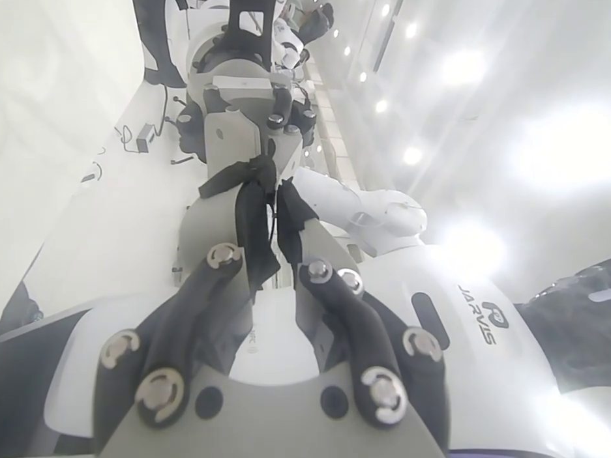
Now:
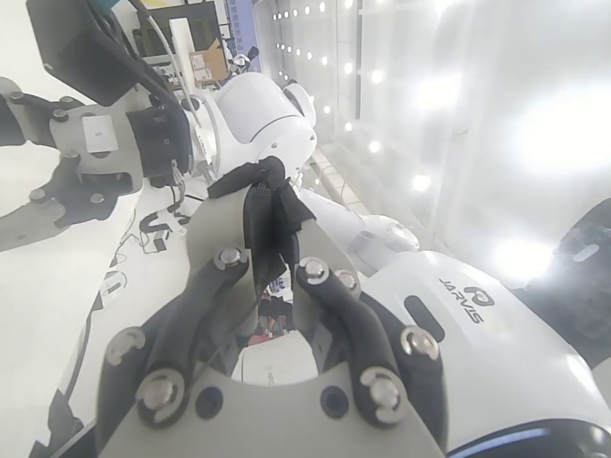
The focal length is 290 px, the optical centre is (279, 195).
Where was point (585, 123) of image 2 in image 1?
[588, 145]
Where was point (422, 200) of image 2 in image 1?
[406, 173]
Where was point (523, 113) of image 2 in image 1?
[537, 116]
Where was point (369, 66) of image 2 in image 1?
[407, 15]
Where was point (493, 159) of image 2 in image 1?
[488, 154]
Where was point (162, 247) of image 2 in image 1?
[144, 149]
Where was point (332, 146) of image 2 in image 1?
[340, 93]
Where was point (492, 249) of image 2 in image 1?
[451, 235]
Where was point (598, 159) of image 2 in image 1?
[582, 182]
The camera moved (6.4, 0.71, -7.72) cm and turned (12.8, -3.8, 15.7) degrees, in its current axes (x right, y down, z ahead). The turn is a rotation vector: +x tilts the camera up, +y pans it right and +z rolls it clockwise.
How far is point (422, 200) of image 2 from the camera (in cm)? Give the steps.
In image 1: (406, 173)
Lens distortion: small
Without the rotation = (406, 173) rotated by (-12.8, 3.8, -15.7) degrees = (427, 200)
Shift in x = 427 − 422 = 5 px, too small to triangulate
Depth by eye ≈ 534.8 cm
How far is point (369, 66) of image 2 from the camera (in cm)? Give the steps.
In image 1: (407, 15)
Lens distortion: small
Without the rotation = (407, 15) rotated by (-12.8, 3.8, -15.7) degrees = (373, 65)
Shift in x = 373 − 369 = 4 px, too small to triangulate
Depth by eye ≈ 590.4 cm
